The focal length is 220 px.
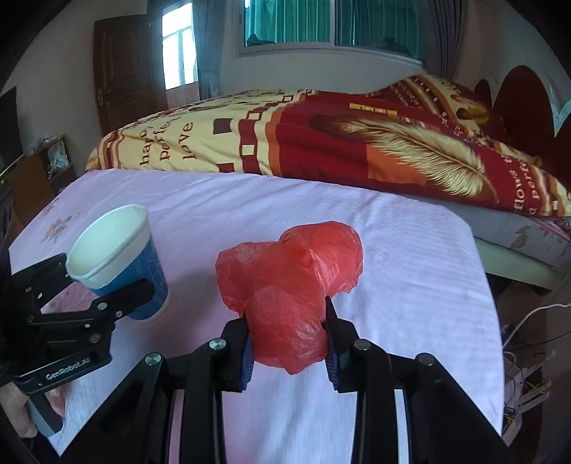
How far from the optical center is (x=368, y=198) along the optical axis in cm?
31.5

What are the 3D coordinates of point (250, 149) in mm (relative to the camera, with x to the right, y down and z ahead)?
(-72, -188, 392)

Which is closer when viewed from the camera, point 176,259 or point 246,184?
point 176,259

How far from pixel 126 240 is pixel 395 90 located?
1.597 metres

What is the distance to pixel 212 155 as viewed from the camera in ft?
1.374

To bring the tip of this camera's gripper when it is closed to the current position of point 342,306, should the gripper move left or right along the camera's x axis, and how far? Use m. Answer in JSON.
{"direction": "right", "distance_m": 0.047}

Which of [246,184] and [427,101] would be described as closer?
[246,184]

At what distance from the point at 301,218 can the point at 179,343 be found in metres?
0.204

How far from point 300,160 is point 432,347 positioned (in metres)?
0.346

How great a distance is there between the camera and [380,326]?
0.552 feet

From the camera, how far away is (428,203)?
12.68 inches

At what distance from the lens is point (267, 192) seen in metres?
0.338

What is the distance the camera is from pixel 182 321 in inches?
6.93

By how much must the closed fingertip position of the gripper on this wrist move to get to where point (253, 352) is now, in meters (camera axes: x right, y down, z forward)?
(-0.015, 0.007, -0.047)

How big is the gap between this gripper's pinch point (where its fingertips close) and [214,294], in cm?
10.1

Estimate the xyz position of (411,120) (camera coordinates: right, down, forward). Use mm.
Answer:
(336, -343, 456)

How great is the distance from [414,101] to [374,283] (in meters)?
1.259

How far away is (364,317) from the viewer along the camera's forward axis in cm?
17.6

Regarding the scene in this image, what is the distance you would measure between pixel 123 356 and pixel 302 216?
0.871 ft

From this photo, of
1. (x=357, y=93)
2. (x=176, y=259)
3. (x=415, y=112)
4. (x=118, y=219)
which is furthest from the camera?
(x=357, y=93)

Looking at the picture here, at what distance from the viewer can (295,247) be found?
10.3cm

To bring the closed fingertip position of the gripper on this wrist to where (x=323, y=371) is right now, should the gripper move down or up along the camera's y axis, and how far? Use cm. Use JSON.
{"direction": "down", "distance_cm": 5.7}

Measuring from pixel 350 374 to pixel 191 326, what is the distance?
0.156 metres

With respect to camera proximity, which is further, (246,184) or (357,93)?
(357,93)

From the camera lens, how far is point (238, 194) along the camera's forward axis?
0.336 meters

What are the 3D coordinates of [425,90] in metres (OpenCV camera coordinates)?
(0.788, -0.894, 0.827)

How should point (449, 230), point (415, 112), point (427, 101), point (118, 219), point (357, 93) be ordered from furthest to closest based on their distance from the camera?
point (357, 93)
point (427, 101)
point (415, 112)
point (449, 230)
point (118, 219)
